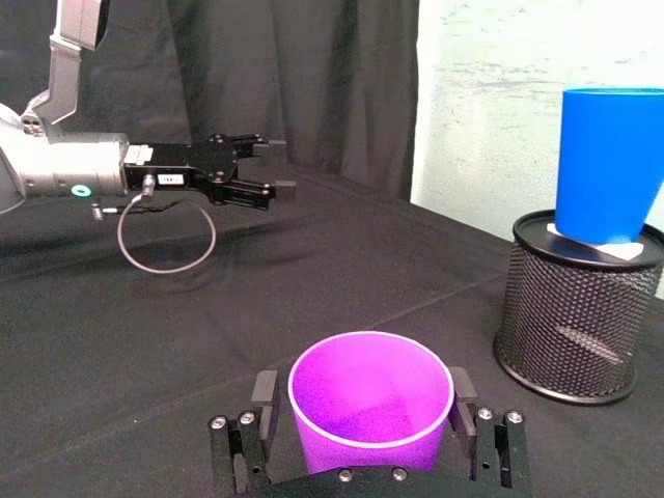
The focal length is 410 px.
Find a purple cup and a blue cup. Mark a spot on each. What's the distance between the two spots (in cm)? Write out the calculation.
Purple cup: pixel (371, 394), depth ≈ 17.0 cm
Blue cup: pixel (612, 130), depth ≈ 20.4 cm
Offset across the image ≈ 17.4 cm
Depth offset = 20.4 − 17.0 = 3.4 cm
Straight-line distance = √(offset across the image² + depth offset²) = √(17.4² + 3.4²) = 17.7 cm
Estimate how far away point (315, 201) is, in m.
0.643
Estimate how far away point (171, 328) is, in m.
0.335
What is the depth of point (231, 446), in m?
0.134
